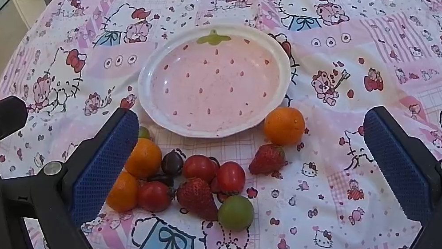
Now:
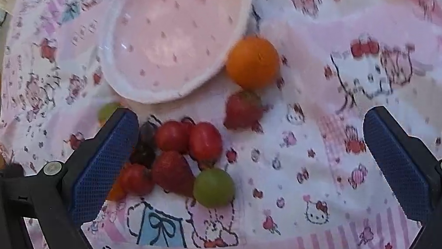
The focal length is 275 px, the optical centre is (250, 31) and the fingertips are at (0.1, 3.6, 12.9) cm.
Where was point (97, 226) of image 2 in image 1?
[91, 229]
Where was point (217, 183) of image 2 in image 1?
[242, 209]
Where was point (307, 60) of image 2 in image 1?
[326, 131]
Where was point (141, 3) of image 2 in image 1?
[185, 59]
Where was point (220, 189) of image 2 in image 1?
[243, 215]
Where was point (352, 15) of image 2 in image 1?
[359, 110]
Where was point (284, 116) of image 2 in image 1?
[300, 170]
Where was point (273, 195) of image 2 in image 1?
[288, 224]
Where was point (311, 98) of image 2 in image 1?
[325, 158]
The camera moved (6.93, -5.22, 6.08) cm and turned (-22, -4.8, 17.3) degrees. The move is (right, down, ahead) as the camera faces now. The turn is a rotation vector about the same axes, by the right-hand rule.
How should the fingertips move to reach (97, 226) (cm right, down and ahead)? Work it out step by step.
Match in image 1: (91, 229)
Lens distortion: significant, but it mostly cancels in the depth
Corrected for the turn = (91, 229) rotated by (22, 4.8, -17.3) degrees = (183, 121)
Shift in y = 121 - 226 = -105 px
Pixels from centre = 121 - 31 = 90 px
Depth = (focal length * move down - pixels from centre * move ahead) / shift = (275 * (-5.22) - 90 * 6.08) / (-105) = (-1435.5 - 547.2) / (-105) = -1982.7 / (-105) = 18.9 cm
Right of the camera ≈ -15.4 cm
Down from the camera ≈ 19.6 cm
From the fingertips = (right, down, depth) - fingertips = (-15.4, 19.6, 18.9) - (0.1, 3.6, 12.9) = (-15.5, 16.0, 6.0) cm
Is that point where the fingertips would close? no
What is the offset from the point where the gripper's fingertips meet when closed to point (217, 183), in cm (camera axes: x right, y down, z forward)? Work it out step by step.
Match in image 1: (242, 209)
Lens distortion: too large to triangulate
Estimated depth ≈ 17.5 cm
Right of the camera ≈ -2.4 cm
Down from the camera ≈ 11.0 cm
From the fingertips = (right, down, depth) - fingertips = (-2.4, 11.0, 17.5) - (0.1, 3.6, 12.9) = (-2.5, 7.4, 4.6) cm
Is that point where the fingertips would close? no
